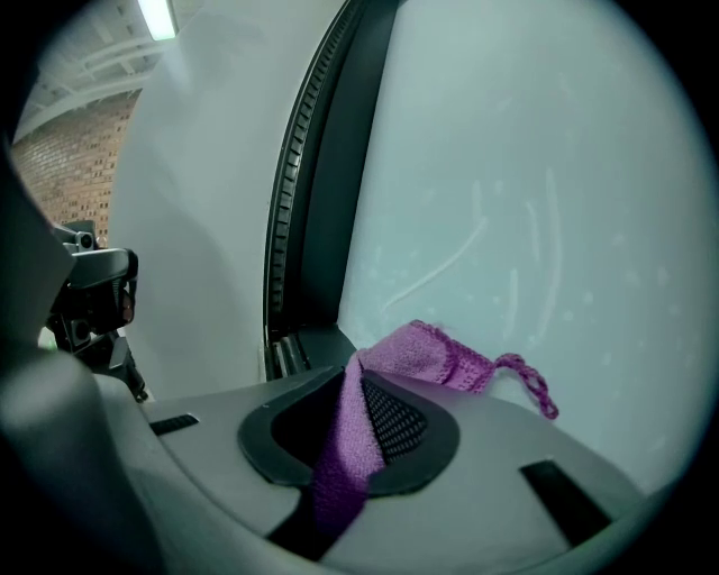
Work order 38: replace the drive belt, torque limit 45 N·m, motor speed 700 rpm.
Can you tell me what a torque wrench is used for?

A torque wrench is used to tighten a fastener to a specific torque.

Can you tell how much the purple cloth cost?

No, I can't tell its price from the photo.

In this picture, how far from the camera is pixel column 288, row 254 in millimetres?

176

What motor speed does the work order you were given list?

The work order lists a motor speed of 700 rpm.

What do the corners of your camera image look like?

Dark, with rounded vignetting

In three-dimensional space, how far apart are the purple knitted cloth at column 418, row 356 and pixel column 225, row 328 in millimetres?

302

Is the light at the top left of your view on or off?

On

